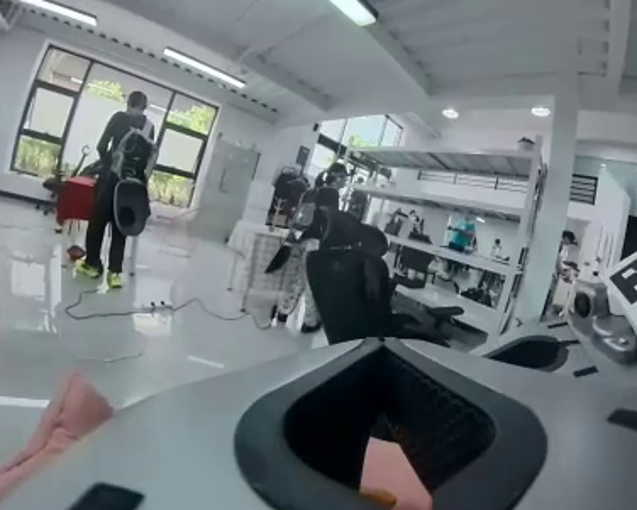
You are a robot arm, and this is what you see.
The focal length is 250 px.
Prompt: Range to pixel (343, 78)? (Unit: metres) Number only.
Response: 3.03

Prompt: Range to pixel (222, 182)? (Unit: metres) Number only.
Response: 5.20

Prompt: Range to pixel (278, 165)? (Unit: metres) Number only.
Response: 5.61

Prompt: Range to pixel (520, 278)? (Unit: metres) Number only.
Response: 1.73

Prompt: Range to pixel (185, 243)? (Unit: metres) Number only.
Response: 4.56

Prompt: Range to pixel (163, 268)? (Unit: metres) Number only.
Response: 3.17

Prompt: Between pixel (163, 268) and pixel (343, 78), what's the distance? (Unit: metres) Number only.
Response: 3.44

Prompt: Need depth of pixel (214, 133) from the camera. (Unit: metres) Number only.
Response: 4.91

